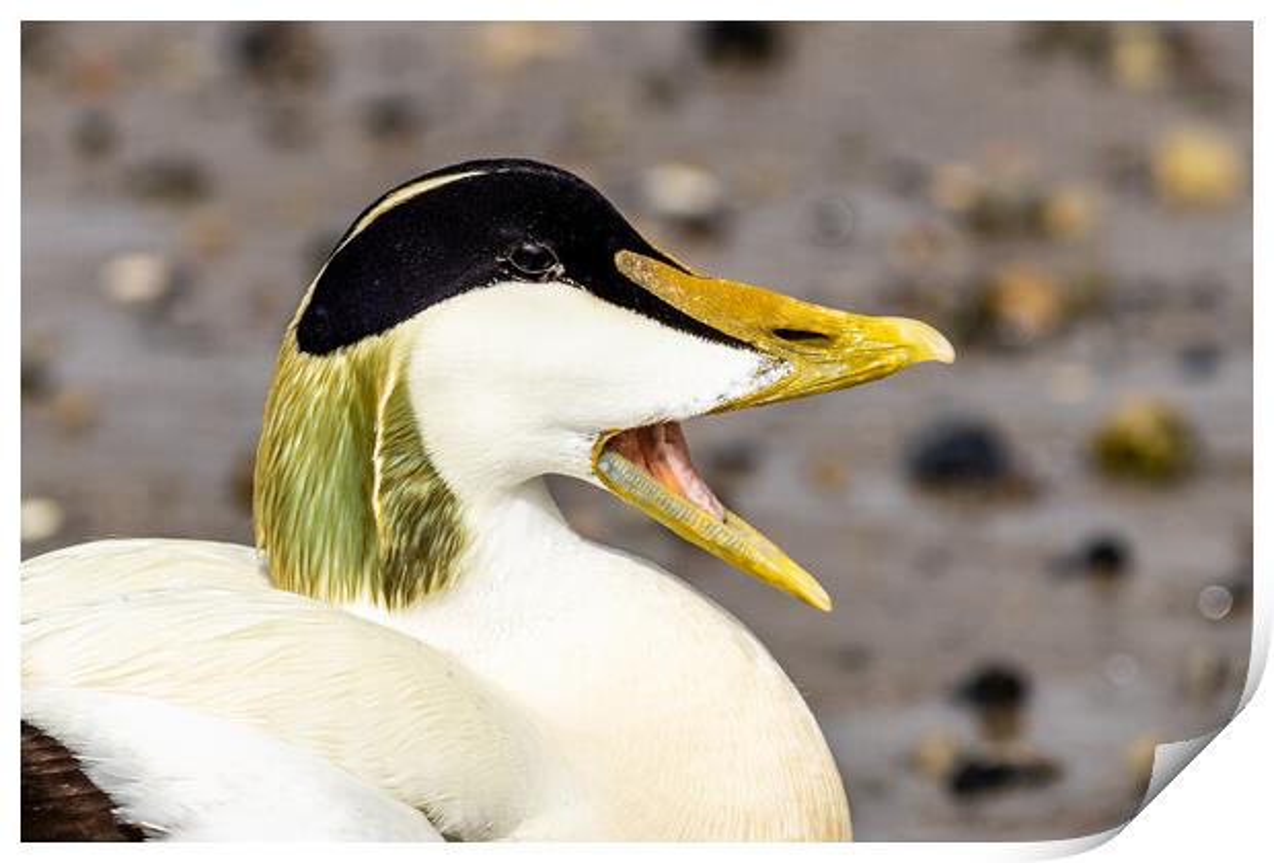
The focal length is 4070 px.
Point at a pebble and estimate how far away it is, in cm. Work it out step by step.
Position in the image: (1001, 773)
Edges: (948, 777), (1059, 767)
Apparent size = √((1059 − 948)² + (777 − 767)²) = 111 px
True size ≈ 2.6 cm
Depth = focal length × true size ÷ apparent size = 4070 × 2.6 ÷ 111 = 95.3 cm
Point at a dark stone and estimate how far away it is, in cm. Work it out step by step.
Position in the image: (958, 455)
Edges: (907, 455), (1007, 455)
Apparent size = 1007 − 907 = 100 px
True size ≈ 2.4 cm
Depth = focal length × true size ÷ apparent size = 4070 × 2.4 ÷ 100 = 97.7 cm
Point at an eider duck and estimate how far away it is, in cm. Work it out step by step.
Position in the image: (459, 564)
Edges: (23, 827), (919, 325)
Apparent size = √((919 − 23)² + (827 − 325)²) = 1027 px
True size ≈ 20.8 cm
Depth = focal length × true size ÷ apparent size = 4070 × 20.8 ÷ 1027 = 82.4 cm
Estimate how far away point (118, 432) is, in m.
0.934
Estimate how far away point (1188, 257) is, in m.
0.920
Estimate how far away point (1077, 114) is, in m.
0.936
